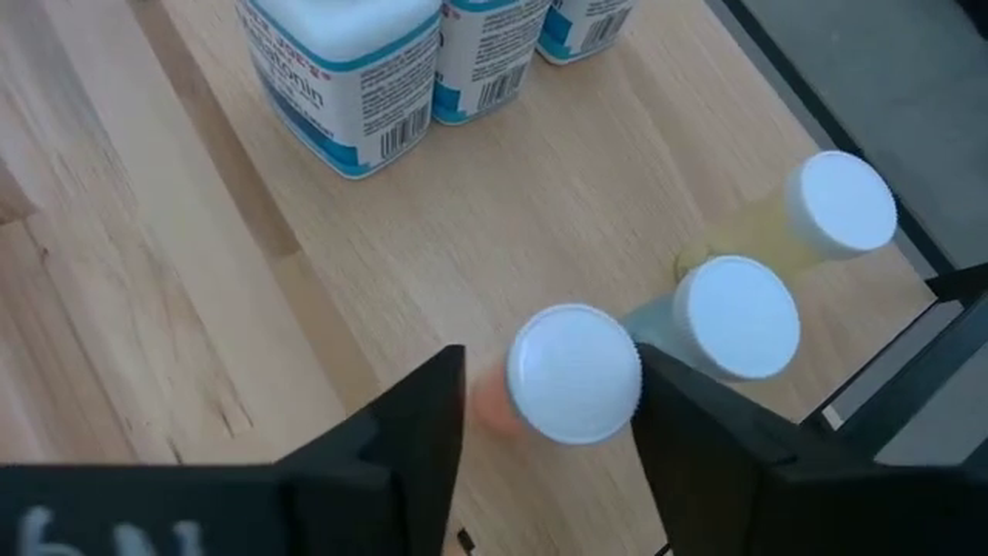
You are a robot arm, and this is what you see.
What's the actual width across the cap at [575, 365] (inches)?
Just about 1.0 in.
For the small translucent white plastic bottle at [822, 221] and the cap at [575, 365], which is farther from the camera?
That would be the small translucent white plastic bottle.
